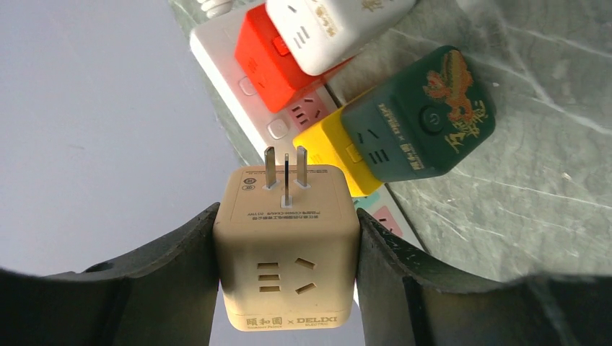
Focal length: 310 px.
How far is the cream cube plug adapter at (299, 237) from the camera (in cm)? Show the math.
Actual size ≈ 5.3 cm
Edges: (214, 240), (359, 235)
Size in the image = √((359 - 214)² + (240 - 235)²) = 145 px
Distance = focal length · actual size / size in the image = 310 · 5.3 / 145 = 11.3 cm
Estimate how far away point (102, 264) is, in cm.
7.7
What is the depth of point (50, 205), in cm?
45.0
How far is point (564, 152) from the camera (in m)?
0.161
